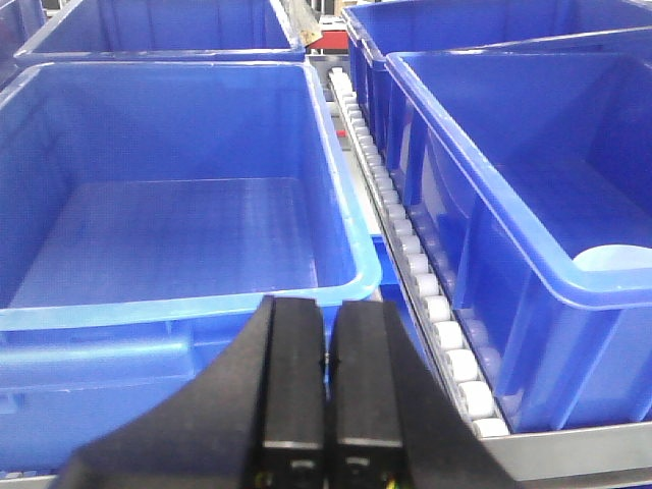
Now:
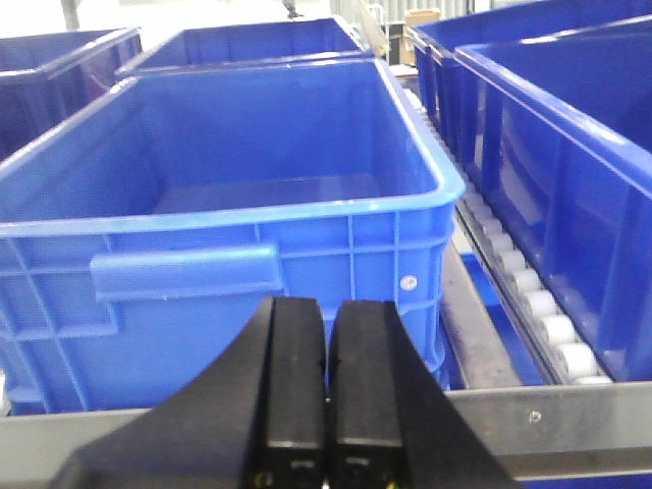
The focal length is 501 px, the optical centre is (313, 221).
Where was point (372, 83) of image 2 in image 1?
[300, 90]
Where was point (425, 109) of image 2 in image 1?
[355, 95]
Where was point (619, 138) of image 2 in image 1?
[529, 211]
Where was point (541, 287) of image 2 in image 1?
[451, 317]
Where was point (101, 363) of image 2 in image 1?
[1, 436]
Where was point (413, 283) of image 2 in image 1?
hidden
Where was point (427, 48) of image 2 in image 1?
[358, 41]
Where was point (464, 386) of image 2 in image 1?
hidden
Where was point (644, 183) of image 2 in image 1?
[546, 274]
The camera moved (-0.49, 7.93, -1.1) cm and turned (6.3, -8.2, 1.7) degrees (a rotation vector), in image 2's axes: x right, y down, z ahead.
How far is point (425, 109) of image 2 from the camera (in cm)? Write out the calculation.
In image 1: (355, 95)
Lens distortion: small
Corrected for the turn = (355, 95) rotated by (-6.3, 8.2, -1.7) degrees = (424, 148)
Disparity in y = 148 − 109 = 39 px
Pixels from centre = 148 − 221 = -73 px
Depth = (focal length × move down − pixels from centre × move ahead) / disparity = (501 × 7.93 − (-73) × (-1.1)) / 39 = (3972.93 − 80.3) / 39 = 3892.63 / 39 = 99.8 cm
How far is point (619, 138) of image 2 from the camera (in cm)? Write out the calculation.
In image 1: (529, 211)
Lens distortion: small
Corrected for the turn = (529, 211) rotated by (-6.3, 8.2, -1.7) degrees = (622, 260)
Disparity in y = 260 − 138 = 122 px
Pixels from centre = 260 − 221 = 39 px
Depth = (focal length × move down − pixels from centre × move ahead) / disparity = (501 × 7.93 − 39 × (-1.1)) / 122 = (3972.93 − (-42.9)) / 122 = 4015.83 / 122 = 32.9 cm
